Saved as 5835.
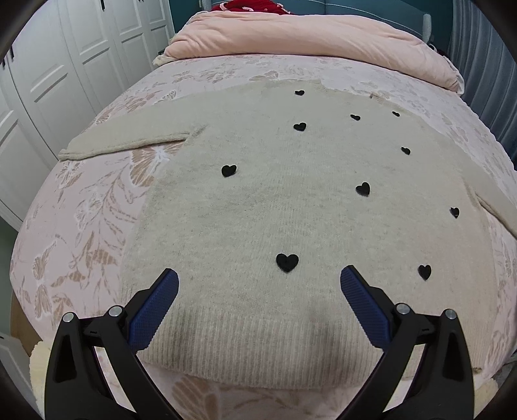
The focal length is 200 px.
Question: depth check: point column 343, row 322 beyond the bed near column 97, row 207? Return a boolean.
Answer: False

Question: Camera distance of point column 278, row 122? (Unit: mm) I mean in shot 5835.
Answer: It's about 290 mm away.

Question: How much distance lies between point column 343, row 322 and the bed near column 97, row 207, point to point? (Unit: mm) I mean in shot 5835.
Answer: Roughly 338 mm.

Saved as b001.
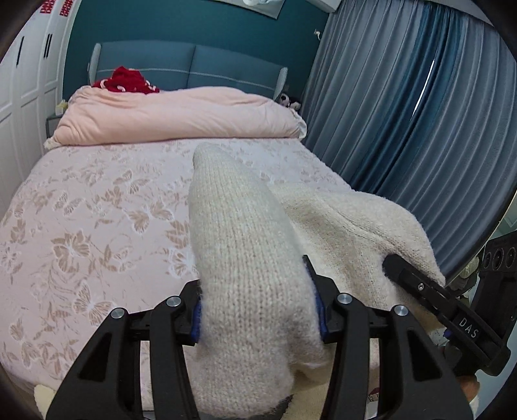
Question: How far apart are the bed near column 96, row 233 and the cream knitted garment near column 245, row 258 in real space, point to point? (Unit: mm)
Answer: Around 540 mm, point to point.

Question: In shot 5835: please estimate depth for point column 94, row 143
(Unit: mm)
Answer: I'd estimate 324 mm.

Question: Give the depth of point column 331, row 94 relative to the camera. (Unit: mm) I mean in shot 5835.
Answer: Close to 350 mm.

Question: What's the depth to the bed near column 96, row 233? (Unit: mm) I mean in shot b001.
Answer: Somewhere near 408 mm.

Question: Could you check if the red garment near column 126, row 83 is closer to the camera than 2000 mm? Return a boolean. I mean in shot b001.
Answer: True

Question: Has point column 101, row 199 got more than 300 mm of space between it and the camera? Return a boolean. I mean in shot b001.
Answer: True

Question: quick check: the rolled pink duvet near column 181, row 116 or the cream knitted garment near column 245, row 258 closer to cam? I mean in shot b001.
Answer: The nearer one is the cream knitted garment.

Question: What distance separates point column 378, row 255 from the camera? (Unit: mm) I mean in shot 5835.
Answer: Somewhere near 166 mm.

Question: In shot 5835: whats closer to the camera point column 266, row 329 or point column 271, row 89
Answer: Point column 266, row 329 is closest.

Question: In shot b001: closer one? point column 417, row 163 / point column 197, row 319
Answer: Going with point column 197, row 319.

